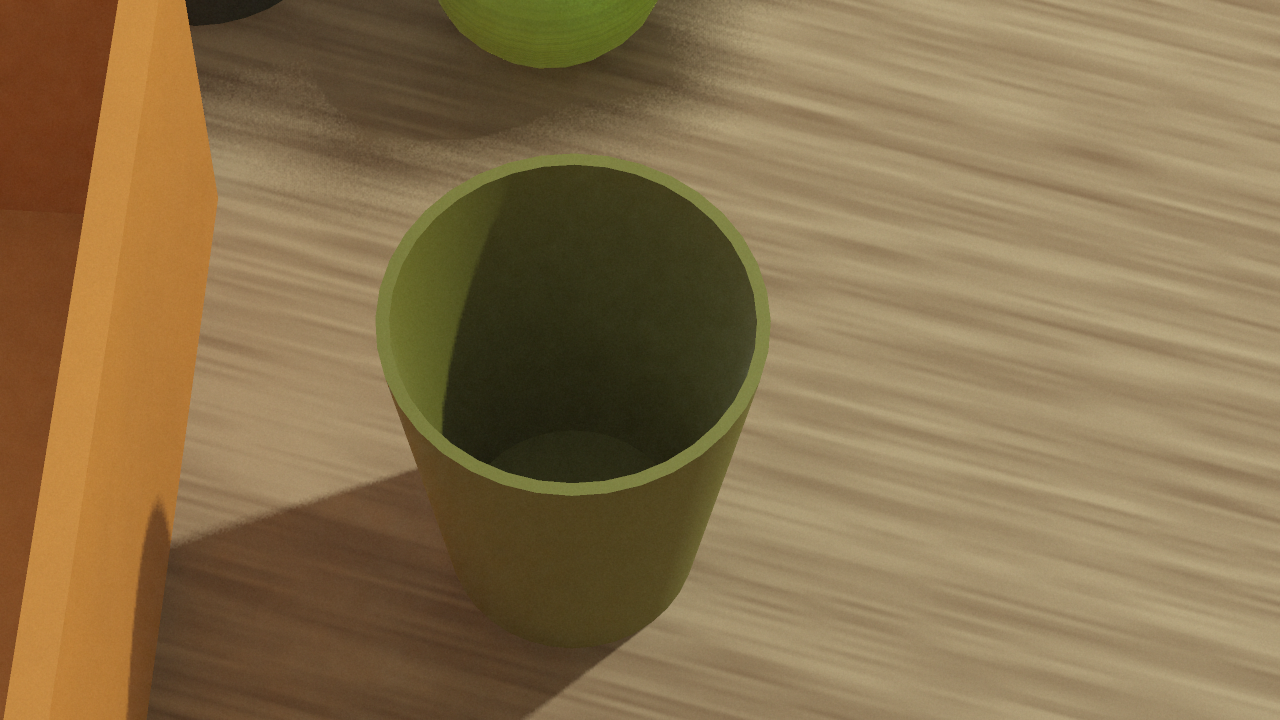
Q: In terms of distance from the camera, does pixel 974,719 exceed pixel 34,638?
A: Yes
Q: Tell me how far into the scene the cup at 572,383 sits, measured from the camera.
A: 83.2 centimetres
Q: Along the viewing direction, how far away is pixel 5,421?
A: 84.7 centimetres
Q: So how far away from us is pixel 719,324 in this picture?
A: 77.8 centimetres
